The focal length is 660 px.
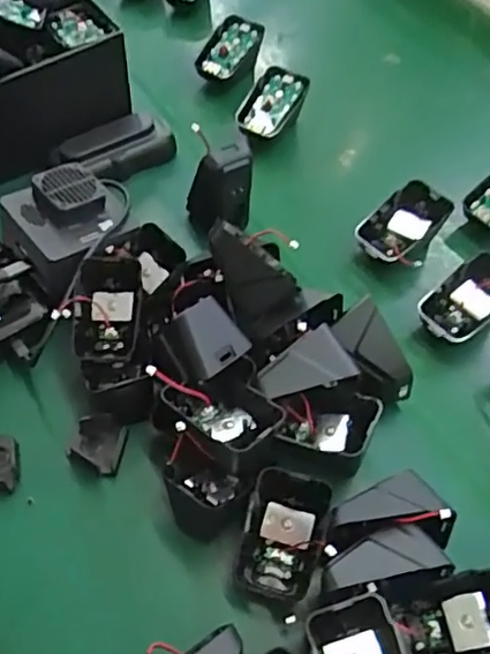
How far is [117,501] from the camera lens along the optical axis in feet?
1.30

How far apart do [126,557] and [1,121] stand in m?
0.36

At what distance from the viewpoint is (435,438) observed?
45.2cm

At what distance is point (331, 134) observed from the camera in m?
1.44

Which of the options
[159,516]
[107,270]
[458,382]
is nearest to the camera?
[159,516]

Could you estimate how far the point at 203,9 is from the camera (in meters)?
0.76

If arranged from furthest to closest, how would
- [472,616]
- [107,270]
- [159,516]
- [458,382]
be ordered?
1. [458,382]
2. [107,270]
3. [159,516]
4. [472,616]

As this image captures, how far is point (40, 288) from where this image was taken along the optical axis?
18.43 inches

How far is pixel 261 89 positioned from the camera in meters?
0.63

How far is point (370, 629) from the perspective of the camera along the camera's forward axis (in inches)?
13.08

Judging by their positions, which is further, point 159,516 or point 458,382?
point 458,382

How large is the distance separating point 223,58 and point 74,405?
0.40 meters

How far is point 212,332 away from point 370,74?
1077mm

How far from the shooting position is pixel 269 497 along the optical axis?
1.228ft

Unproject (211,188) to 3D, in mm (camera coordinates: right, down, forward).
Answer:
(-27, -100, 514)

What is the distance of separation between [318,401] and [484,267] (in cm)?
17.5

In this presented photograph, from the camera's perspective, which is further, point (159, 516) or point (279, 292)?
point (279, 292)

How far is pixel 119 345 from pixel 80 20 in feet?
1.01

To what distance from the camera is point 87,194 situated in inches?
18.52

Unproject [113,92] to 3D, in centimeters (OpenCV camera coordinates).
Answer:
(-11.1, -18.8, 56.6)

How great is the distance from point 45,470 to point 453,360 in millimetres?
306

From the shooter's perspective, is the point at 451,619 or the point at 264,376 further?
the point at 264,376

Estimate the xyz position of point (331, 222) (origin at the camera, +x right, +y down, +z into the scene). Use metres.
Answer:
(0.185, -0.220, 1.524)
